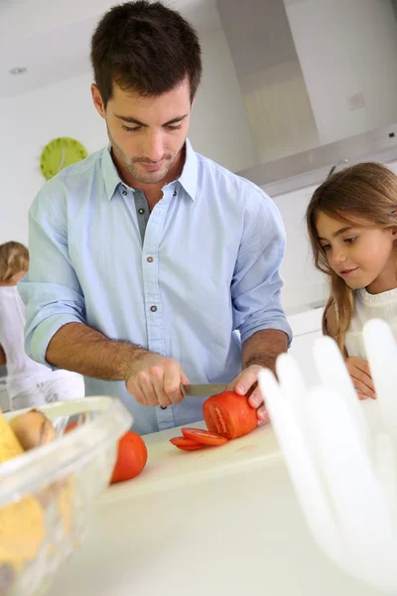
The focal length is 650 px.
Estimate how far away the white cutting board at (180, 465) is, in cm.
80.7
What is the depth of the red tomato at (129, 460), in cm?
81.6
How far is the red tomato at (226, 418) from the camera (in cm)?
94.1
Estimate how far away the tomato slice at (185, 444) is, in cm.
92.9
